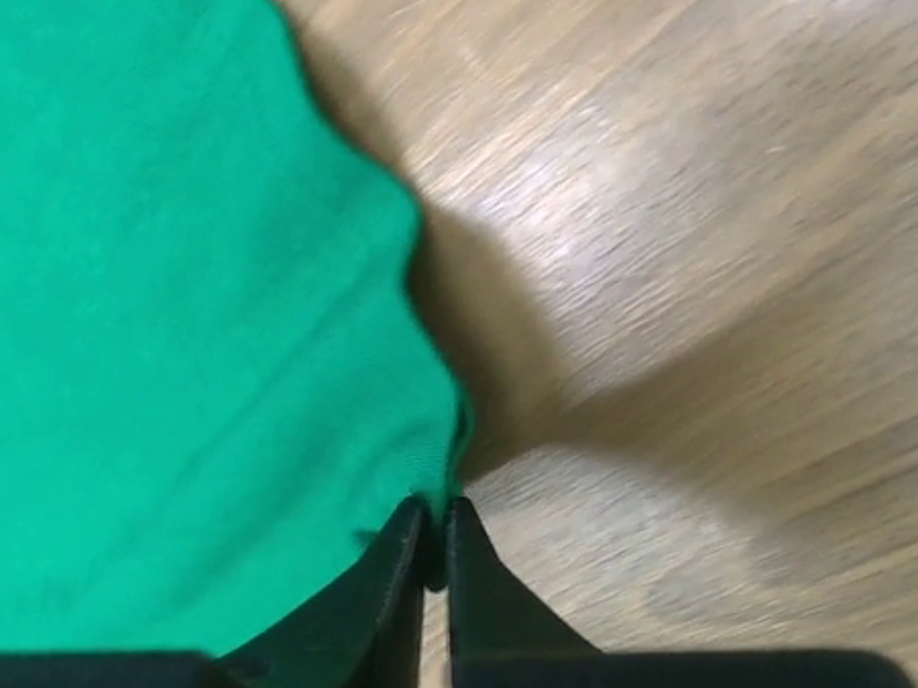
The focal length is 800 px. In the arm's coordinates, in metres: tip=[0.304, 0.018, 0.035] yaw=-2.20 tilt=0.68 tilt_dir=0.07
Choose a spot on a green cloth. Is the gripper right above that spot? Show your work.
Green cloth: at (133, 385)
Going straight down, the gripper lands at: (489, 466)
Offset right in the picture ≈ -0.098 m
Offset up in the picture ≈ 0.005 m
Picture right, in the arm's axes = (cos(yaw), sin(yaw)) = (cos(-2.20), sin(-2.20)) = (-0.589, -0.808)
Picture up, in the arm's axes = (-sin(yaw), cos(yaw)) = (0.808, -0.589)
Move = offset right × picture right + offset up × picture up = -0.098 × (-0.589, -0.808) + 0.005 × (0.808, -0.589) = (0.062, 0.076) m
Goal = tip + move = (0.304, 0.018) + (0.062, 0.076) = (0.366, 0.094) m
Distance to move = √(0.062² + 0.076²) = 0.098 m
Lined up (within 0.02 m)? 0.098 ≥ 0.02, so no
